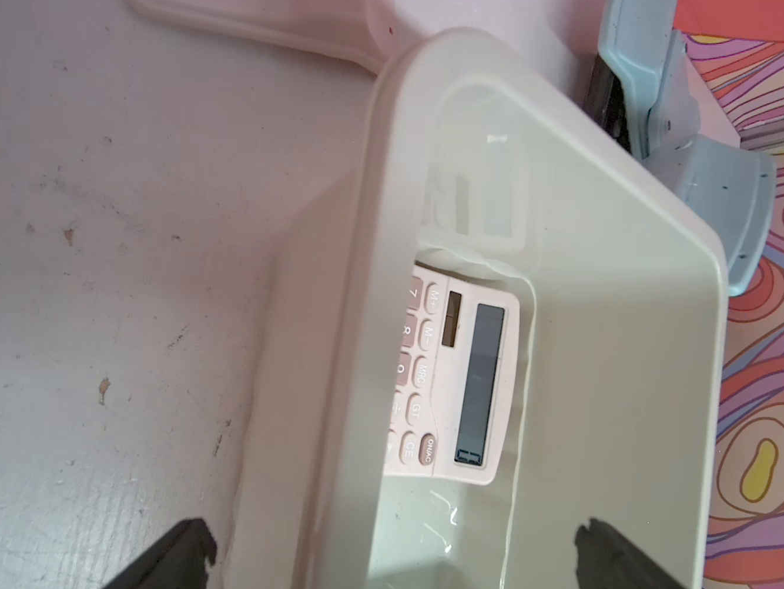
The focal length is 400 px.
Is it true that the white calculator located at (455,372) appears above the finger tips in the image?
Yes
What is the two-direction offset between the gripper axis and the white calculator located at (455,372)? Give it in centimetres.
Right: 4.1 centimetres / down: 5.1 centimetres
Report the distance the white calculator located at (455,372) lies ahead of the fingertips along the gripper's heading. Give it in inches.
5.7 inches
